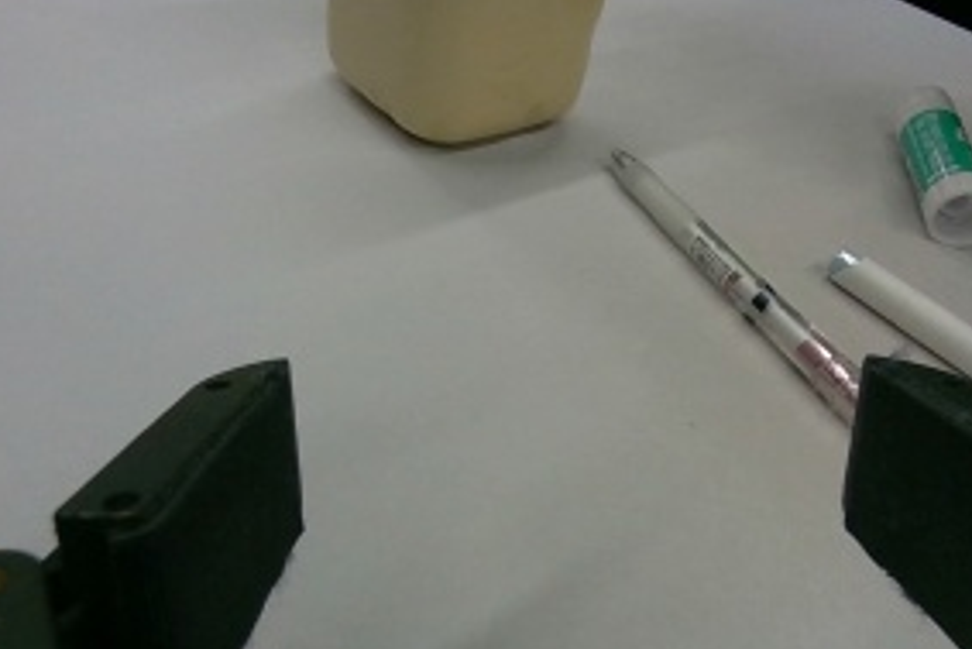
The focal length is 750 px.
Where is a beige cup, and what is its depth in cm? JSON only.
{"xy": [461, 12], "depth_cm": 23.5}
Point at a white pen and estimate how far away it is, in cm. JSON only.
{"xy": [832, 372], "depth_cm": 21.5}
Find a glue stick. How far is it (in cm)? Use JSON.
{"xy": [956, 197], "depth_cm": 28.5}
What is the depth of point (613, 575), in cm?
16.3
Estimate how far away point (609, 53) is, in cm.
37.6
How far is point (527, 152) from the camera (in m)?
0.289
